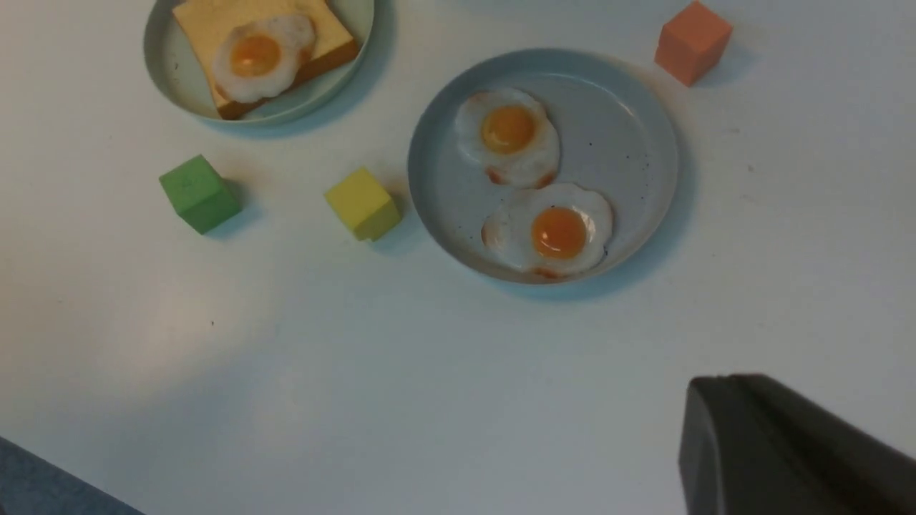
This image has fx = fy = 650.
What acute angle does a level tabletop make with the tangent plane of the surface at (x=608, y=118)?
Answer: ~2°.
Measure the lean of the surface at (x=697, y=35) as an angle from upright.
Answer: ~89°.
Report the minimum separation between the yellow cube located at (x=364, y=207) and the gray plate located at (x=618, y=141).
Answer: ~0.5 inches.
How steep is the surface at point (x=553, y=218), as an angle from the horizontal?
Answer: ~9°.
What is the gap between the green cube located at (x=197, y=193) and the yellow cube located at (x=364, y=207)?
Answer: ~2.8 inches.
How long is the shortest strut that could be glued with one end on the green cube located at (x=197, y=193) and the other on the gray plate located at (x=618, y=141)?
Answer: ~4.8 inches.
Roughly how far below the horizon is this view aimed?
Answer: ~68°.
